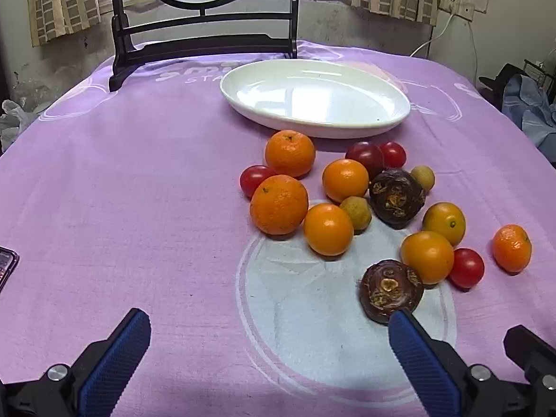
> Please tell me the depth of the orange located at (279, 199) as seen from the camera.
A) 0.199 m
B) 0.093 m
A)
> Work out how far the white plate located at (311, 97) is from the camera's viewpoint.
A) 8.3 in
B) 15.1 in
B)
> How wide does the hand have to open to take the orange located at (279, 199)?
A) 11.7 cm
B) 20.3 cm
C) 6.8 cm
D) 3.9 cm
D)
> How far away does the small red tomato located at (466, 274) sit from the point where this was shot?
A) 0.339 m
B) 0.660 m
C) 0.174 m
C)
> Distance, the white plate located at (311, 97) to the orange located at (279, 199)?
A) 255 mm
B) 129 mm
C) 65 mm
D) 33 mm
A)
